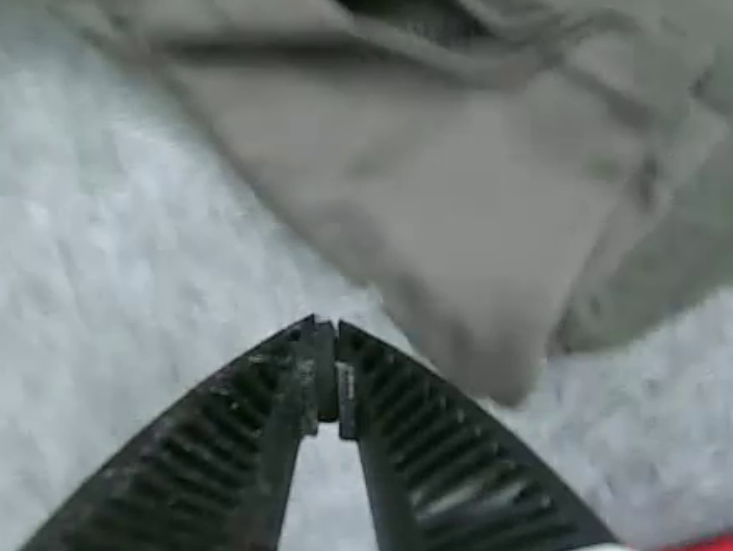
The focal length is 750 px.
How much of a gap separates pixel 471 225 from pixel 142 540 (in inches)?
5.13

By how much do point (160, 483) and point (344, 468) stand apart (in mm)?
150

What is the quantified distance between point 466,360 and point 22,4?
5.56 inches

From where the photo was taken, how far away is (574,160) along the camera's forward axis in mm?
195

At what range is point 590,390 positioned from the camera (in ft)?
0.748

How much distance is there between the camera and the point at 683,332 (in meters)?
0.220

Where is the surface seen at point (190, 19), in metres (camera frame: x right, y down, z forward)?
(-0.041, -0.059, 0.173)

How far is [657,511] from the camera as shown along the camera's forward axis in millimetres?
250

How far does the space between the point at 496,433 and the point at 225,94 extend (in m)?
0.118

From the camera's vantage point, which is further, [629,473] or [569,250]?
[629,473]

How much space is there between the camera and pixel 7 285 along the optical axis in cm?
20.9

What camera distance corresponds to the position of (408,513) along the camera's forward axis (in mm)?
92

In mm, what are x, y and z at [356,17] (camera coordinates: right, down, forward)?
(-2, -62, 178)

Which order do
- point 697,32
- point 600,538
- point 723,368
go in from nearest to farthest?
1. point 600,538
2. point 697,32
3. point 723,368

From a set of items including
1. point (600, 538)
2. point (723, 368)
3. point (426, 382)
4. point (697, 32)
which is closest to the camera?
point (600, 538)

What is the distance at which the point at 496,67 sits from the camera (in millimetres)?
185

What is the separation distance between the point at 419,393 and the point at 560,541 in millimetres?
33

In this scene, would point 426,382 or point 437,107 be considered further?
point 437,107

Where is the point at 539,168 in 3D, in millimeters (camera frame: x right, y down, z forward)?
(46, -28, 197)

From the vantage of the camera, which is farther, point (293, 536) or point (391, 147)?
point (293, 536)

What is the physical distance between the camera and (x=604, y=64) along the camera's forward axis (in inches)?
7.20

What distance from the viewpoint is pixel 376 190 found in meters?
0.196

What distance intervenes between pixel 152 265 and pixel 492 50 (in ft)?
0.349
